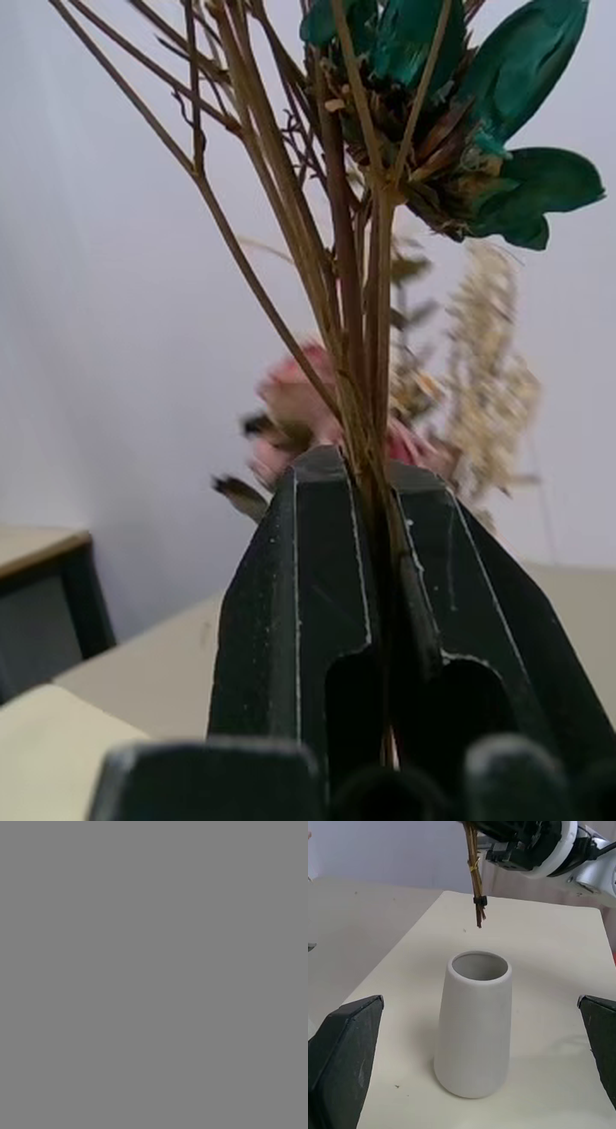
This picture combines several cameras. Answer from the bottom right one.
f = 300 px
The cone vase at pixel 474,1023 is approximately 6.6 cm in width.
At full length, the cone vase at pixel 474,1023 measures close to 14.7 cm.
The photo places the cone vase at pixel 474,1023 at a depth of 25.2 cm.
